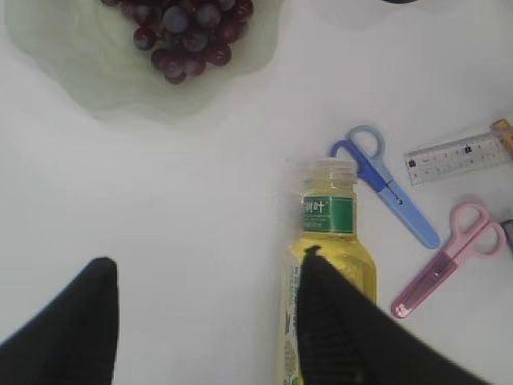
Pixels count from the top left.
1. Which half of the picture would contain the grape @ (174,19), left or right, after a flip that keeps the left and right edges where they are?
left
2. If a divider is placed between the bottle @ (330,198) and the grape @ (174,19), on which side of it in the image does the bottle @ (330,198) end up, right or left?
right
